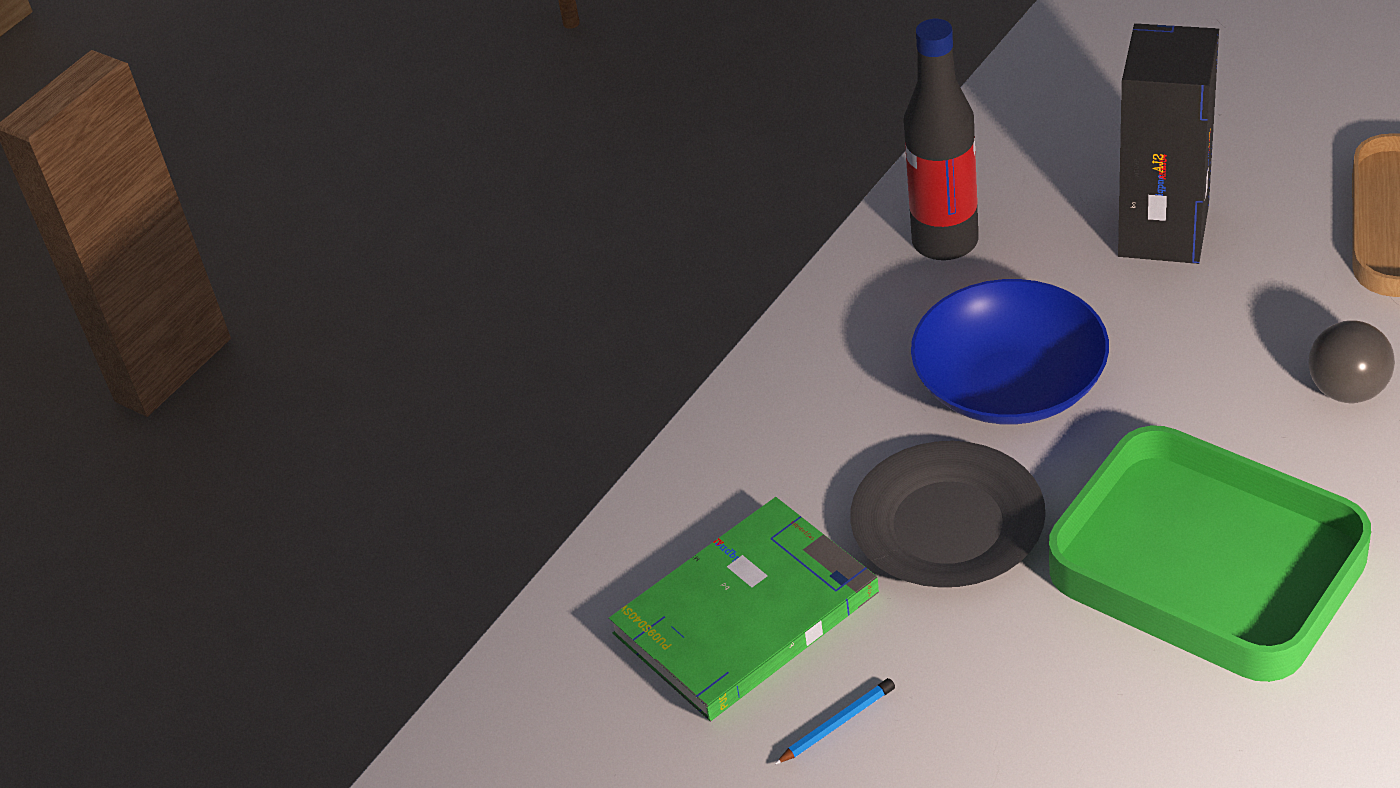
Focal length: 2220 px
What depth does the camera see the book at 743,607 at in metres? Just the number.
1.70
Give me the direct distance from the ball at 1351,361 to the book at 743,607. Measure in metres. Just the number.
0.52
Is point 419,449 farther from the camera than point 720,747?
yes
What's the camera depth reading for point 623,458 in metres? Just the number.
2.99
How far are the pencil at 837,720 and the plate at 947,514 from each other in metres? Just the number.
0.22
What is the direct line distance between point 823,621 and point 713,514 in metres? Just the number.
0.16
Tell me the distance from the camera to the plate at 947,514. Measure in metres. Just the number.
1.76
